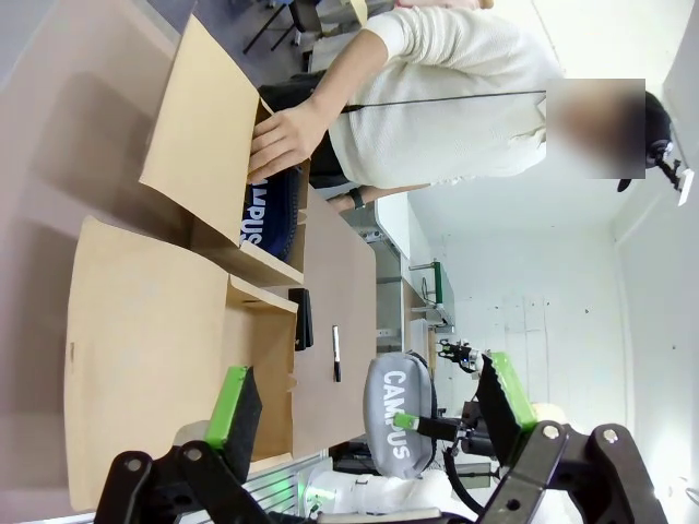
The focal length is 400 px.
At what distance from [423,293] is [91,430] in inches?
92.19

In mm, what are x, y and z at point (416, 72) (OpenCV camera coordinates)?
(143, -416, 767)

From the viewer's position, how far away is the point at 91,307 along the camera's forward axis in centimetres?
27.2

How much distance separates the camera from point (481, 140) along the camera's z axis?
2.635 feet

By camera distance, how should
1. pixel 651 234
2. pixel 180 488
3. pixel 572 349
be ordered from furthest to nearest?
pixel 572 349, pixel 651 234, pixel 180 488

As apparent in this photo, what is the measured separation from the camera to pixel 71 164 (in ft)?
1.082

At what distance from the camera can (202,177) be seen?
392mm

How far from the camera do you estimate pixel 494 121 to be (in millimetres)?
768

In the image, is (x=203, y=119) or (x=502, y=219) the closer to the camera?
(x=203, y=119)

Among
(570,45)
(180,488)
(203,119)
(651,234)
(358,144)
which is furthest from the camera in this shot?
(651,234)

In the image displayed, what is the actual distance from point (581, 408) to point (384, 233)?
2.632 metres

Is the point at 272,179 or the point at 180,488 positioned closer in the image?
the point at 180,488

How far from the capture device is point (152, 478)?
0.269 ft

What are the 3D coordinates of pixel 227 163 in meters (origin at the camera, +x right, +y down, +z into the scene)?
(-0.145, -0.124, 0.446)

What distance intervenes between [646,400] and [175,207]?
3.461 meters

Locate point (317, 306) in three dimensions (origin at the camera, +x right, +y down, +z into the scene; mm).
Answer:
(-72, 86, 880)

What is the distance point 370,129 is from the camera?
0.840 metres

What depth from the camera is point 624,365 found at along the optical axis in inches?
112.76

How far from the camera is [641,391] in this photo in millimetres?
2533

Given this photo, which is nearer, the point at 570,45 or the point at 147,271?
the point at 147,271

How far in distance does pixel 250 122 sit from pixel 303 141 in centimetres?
8.8

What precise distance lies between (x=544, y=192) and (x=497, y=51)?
2741 millimetres

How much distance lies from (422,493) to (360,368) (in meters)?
0.398
